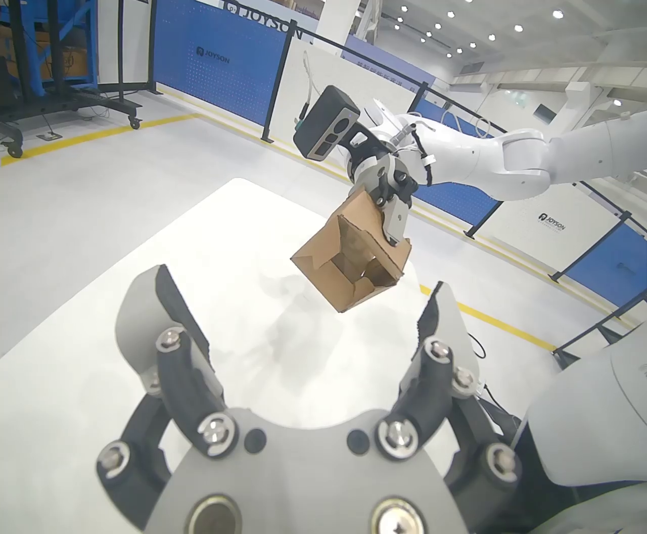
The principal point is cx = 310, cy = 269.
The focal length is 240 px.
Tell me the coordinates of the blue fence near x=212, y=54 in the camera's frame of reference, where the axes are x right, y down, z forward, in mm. (-1064, -2383, 2518)
